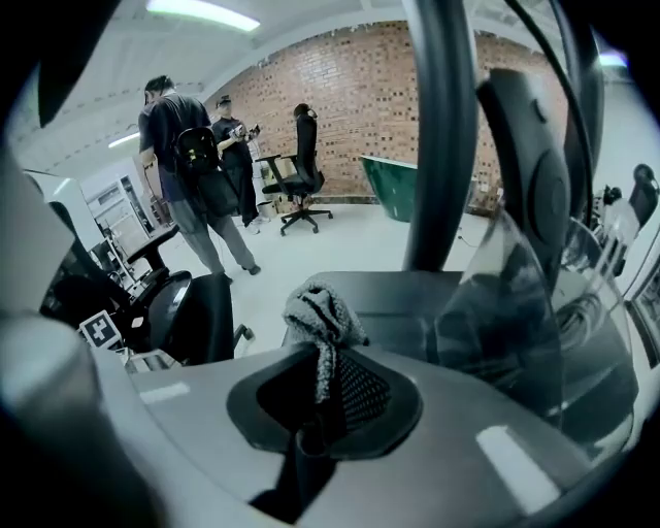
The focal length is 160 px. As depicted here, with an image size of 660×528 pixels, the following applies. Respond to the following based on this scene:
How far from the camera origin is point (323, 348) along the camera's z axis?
9.3cm

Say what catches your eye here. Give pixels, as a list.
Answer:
- grey cloth (323, 319)
- tv stand (411, 294)

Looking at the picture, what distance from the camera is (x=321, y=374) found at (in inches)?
3.45
